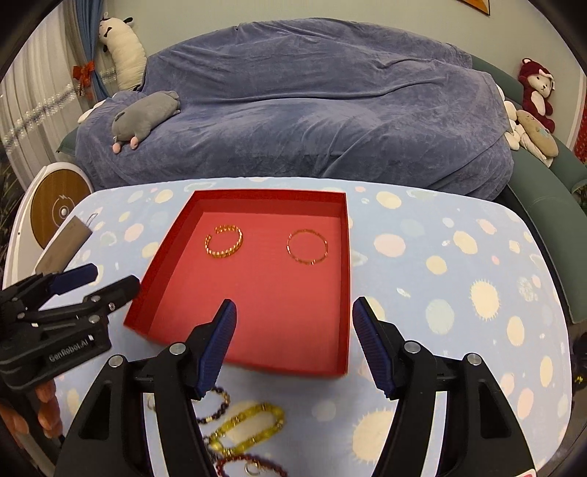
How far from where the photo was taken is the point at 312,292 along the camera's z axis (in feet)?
0.887

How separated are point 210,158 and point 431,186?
2.932ft

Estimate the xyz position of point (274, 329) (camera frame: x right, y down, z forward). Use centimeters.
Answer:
(-2.3, 9.3, 24.2)

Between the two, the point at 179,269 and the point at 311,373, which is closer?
the point at 311,373

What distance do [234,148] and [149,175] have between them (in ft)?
1.476

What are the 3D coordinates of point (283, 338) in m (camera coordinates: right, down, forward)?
(-0.012, 0.101, 0.235)

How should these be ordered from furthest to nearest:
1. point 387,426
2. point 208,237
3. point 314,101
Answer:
1. point 314,101
2. point 208,237
3. point 387,426

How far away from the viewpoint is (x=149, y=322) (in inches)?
9.42

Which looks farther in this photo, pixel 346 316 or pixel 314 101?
pixel 314 101

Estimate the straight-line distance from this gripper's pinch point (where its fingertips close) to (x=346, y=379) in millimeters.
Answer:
137

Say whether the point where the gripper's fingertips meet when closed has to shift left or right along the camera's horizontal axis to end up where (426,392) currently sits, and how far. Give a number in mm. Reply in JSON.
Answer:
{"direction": "right", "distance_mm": 40}

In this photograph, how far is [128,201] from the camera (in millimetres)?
428

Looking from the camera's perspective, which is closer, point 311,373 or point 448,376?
point 448,376

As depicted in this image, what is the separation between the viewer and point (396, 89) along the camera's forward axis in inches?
33.22

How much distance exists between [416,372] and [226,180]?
0.454 m

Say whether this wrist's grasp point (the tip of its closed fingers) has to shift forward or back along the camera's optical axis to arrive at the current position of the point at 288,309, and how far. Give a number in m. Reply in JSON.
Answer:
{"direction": "forward", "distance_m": 0.129}

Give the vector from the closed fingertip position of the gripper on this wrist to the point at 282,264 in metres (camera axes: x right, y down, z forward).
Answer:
(-0.017, -0.013, 0.169)

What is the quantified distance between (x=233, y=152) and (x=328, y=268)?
67.9 cm

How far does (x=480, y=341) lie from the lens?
0.669 ft

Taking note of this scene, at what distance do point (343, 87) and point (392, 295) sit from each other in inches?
41.77

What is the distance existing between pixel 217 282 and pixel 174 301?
0.216 feet

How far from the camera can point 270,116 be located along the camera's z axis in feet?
2.571

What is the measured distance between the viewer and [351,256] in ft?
0.992

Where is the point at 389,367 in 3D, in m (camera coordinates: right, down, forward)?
(0.034, 0.044, 0.069)

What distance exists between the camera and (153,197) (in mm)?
424

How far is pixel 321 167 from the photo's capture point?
2.631 ft

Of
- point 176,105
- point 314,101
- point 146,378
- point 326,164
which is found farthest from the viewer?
point 176,105
